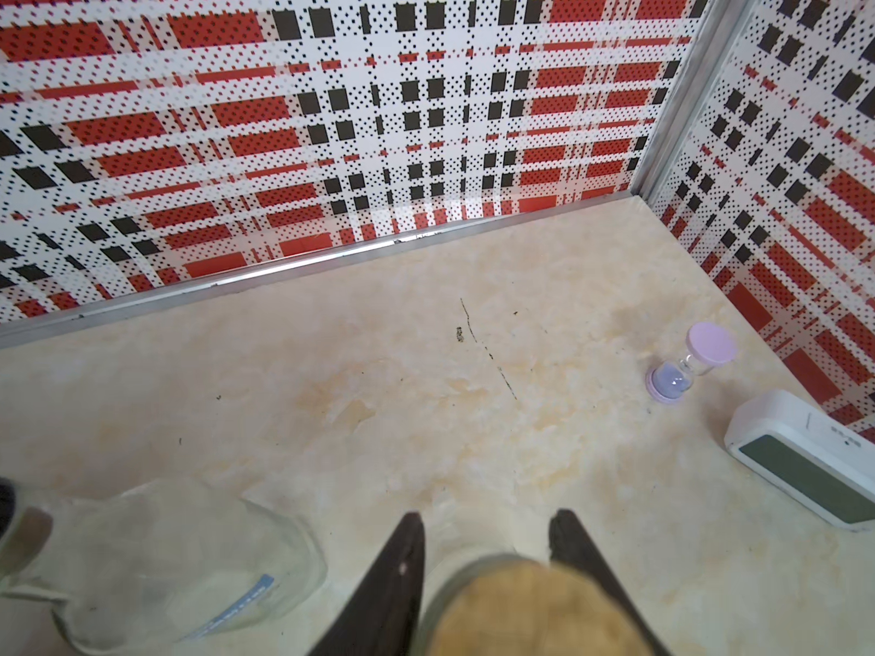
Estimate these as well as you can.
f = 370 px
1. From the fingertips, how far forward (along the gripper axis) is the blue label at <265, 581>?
Still 63 millimeters.
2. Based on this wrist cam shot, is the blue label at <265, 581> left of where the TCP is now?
Yes
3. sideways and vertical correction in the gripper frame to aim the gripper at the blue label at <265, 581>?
Shift 125 millimeters to the left and 130 millimeters down.
